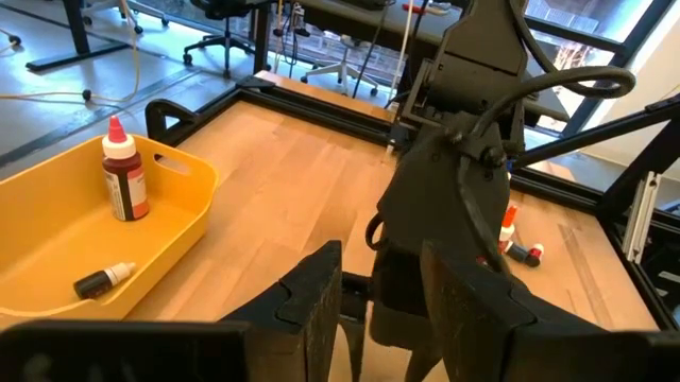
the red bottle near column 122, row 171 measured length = 116 mm.
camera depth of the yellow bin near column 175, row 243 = 318 mm.
